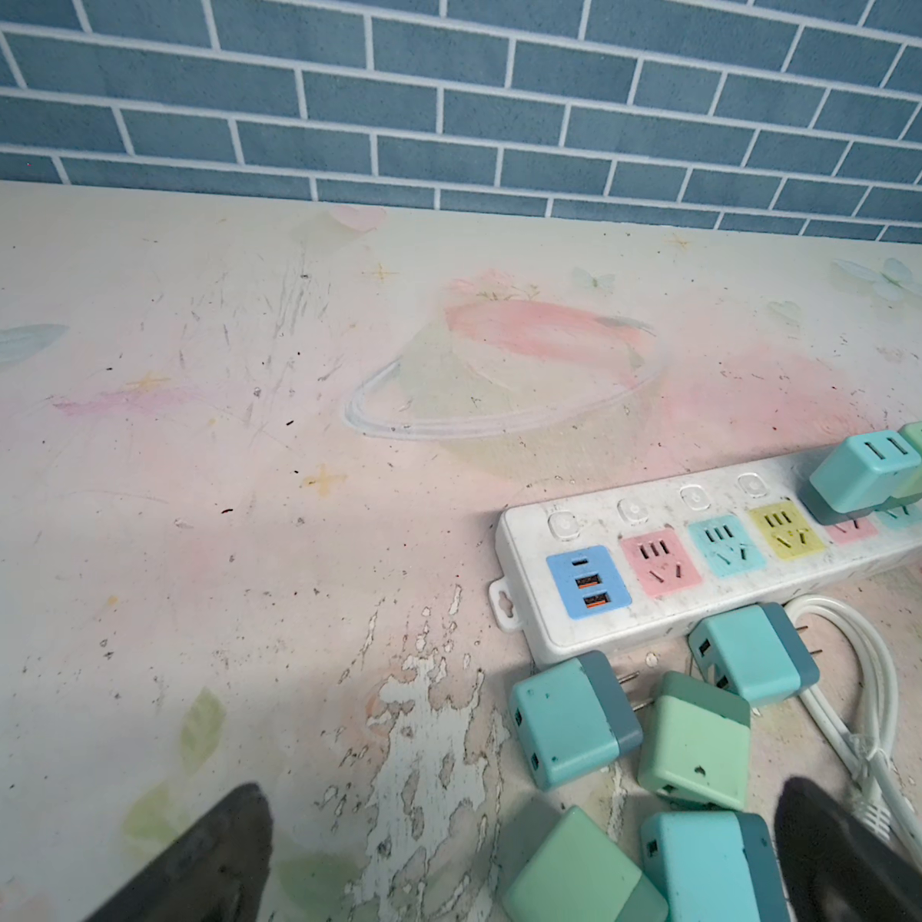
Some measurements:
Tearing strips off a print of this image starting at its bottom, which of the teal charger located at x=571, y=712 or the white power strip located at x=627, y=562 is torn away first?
The teal charger
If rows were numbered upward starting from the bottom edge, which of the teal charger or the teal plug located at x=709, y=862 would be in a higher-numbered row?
The teal charger
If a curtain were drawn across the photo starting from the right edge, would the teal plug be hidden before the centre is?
Yes
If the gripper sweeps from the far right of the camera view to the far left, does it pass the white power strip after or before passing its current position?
Before
